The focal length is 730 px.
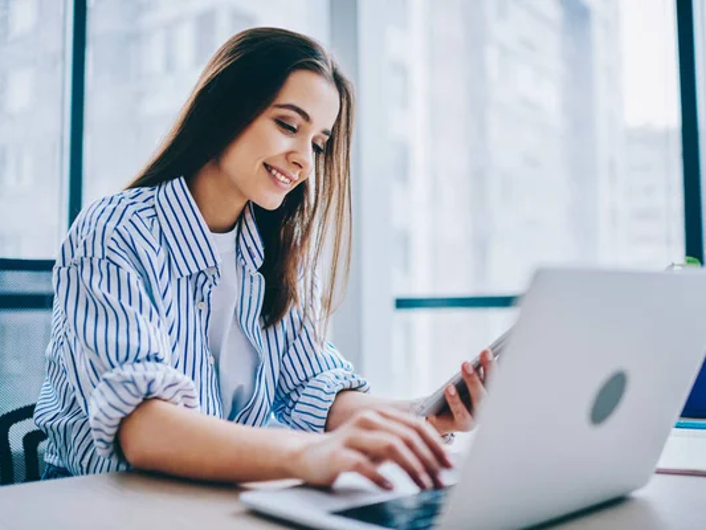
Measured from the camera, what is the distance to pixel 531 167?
3188mm

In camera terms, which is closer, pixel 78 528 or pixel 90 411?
pixel 78 528

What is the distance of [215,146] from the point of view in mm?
1224

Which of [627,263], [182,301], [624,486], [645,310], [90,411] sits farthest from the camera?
[627,263]

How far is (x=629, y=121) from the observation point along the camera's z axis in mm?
2834

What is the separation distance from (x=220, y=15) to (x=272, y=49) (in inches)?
79.1

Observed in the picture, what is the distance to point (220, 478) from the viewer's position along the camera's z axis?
2.52 feet

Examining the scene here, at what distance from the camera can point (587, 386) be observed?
55cm

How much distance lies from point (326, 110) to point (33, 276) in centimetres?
67

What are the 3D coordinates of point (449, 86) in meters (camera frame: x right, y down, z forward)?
(0.46, -0.84, 3.43)

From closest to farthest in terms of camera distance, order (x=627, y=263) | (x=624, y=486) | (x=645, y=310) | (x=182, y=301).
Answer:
(x=645, y=310) → (x=624, y=486) → (x=182, y=301) → (x=627, y=263)

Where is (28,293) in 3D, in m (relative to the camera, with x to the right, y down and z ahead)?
(-0.64, 0.06, 1.41)

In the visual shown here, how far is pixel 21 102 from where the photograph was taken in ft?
7.92

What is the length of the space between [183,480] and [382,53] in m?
2.79

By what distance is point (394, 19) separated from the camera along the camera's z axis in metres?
3.41

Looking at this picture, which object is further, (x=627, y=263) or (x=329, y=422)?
(x=627, y=263)

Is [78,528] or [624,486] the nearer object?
[78,528]

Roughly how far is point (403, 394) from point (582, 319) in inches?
112

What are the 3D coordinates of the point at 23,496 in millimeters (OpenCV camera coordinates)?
(-322, 226, 704)

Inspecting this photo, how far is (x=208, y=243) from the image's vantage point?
113 centimetres

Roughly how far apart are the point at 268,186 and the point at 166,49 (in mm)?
1898

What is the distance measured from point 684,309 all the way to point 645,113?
7.72ft

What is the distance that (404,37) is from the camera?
347cm
